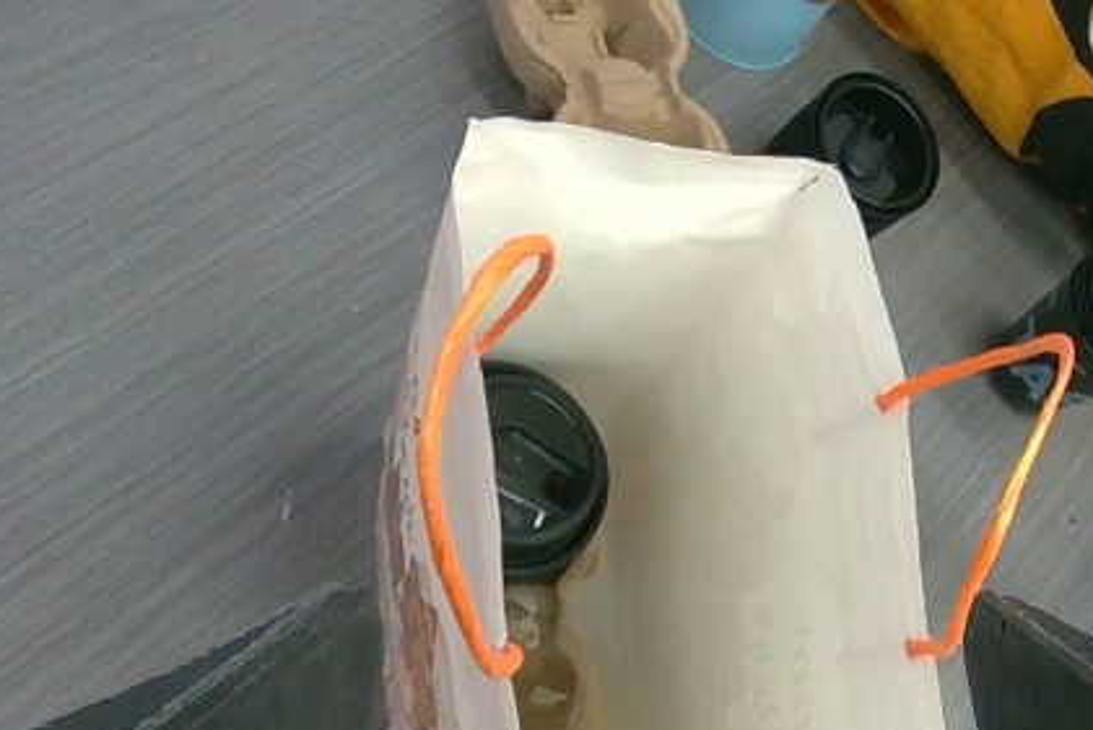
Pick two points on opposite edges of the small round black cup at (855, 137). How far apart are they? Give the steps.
Real span ≈ 9.0 cm
Edges: (812, 102), (928, 197)
Span in pixels = √((928 − 812)² + (197 − 102)²) = 150 px
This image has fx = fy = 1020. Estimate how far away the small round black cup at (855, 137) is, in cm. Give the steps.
Distance from the camera = focal length × real span ÷ span in pixels = 1020 × 9.0 ÷ 150 = 61.2 cm
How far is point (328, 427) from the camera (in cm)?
49.9
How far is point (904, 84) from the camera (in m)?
0.738
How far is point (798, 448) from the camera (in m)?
0.349
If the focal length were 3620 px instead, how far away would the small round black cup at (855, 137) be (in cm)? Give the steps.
Distance from the camera = focal length × real span ÷ span in pixels = 3620 × 9.0 ÷ 150 = 217.2 cm
